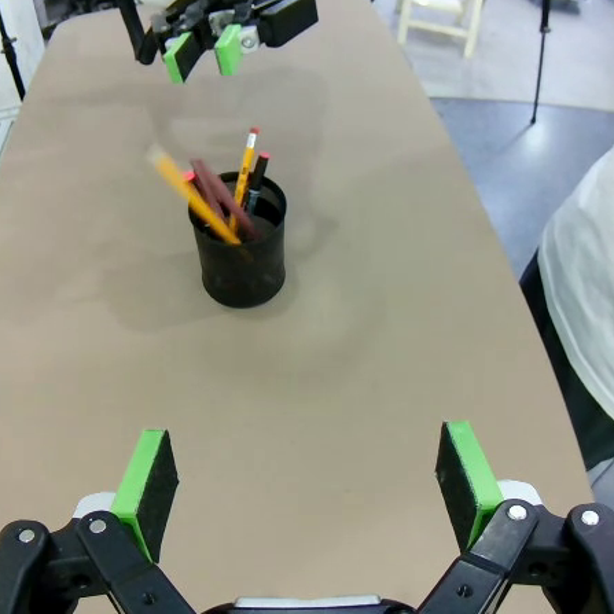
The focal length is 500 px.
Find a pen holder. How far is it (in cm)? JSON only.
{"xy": [245, 276], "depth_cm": 43.5}
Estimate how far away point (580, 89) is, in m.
2.408
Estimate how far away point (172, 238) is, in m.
0.512
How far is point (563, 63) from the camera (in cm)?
254.9
